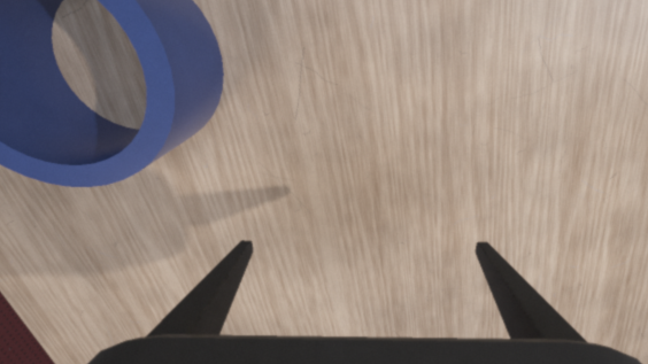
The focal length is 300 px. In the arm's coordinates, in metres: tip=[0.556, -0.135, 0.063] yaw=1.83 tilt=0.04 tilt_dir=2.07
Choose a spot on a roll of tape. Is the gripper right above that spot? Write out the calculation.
Roll of tape: at (37, 87)
Where the gripper would land: (358, 161)
Error right in the picture ~ -0.156 m
Error up in the picture ~ 0.050 m
Picture right, in the arm's axes = (cos(yaw), sin(yaw)) = (cos(1.83), sin(1.83)) = (-0.256, 0.967)
Picture up, in the arm's axes = (-sin(yaw), cos(yaw)) = (-0.967, -0.256)
Move = error right * picture right + error up * picture up = -0.156 * (-0.256, 0.967) + 0.050 * (-0.967, -0.256) = (-0.008, -0.164) m
New position = tip + move = (0.556, -0.135) + (-0.008, -0.164) = (0.548, -0.299) m
Distance to move = sqrt((-0.008)**2 + (-0.164)**2) = 0.164 m
Lined up (within 0.02 m)? 0.164 >= 0.02, so no
